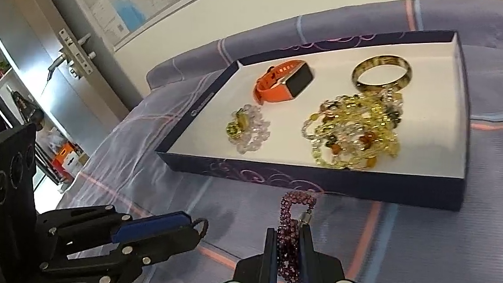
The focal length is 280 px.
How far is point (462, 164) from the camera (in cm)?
15.4
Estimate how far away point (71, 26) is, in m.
0.59
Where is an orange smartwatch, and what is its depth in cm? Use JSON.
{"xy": [283, 81], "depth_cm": 27.8}
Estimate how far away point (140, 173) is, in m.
0.34
